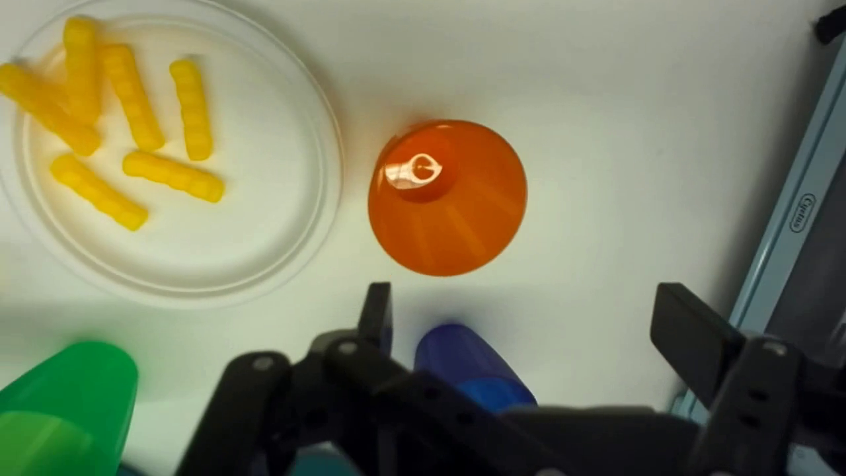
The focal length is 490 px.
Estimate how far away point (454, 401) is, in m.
0.09
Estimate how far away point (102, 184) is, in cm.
27.2
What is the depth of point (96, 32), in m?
0.24
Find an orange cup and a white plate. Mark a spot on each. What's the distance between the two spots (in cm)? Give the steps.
Orange cup: at (456, 225), depth ≈ 24.3 cm
White plate: at (264, 205), depth ≈ 29.7 cm
Gap across the image ≈ 11.5 cm
Depth gap = 29.7 − 24.3 = 5.4 cm
Straight-line distance = √(gap across the image² + depth gap²) = √(11.5² + 5.4²) = 12.7 cm
